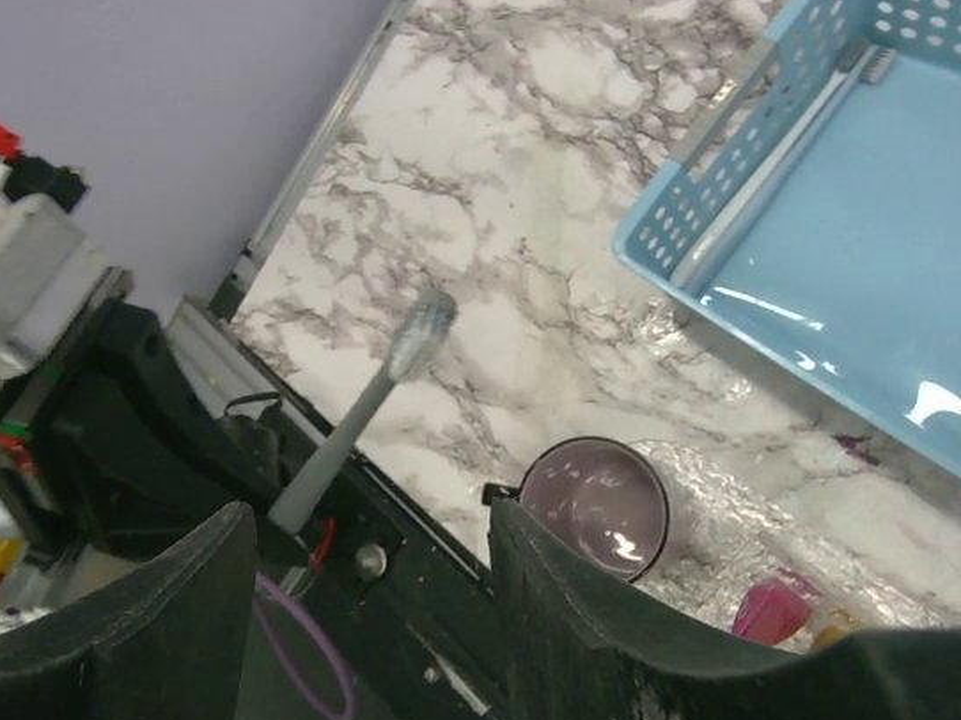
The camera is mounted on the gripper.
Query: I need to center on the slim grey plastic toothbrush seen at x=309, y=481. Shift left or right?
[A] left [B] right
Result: A
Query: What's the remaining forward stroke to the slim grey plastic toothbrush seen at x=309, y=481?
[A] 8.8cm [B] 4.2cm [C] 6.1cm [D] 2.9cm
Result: C
